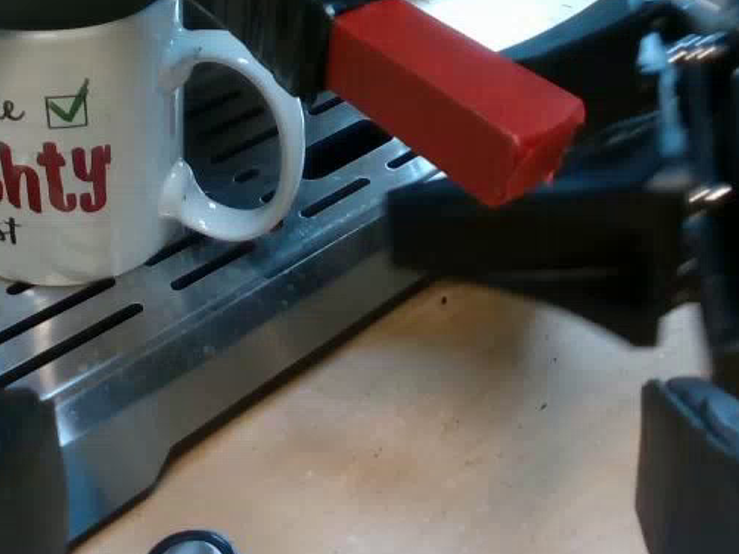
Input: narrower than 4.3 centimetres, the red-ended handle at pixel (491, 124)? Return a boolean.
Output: true
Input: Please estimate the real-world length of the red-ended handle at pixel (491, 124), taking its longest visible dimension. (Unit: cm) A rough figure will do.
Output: around 5 centimetres
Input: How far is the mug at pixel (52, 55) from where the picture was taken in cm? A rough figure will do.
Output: around 24 centimetres
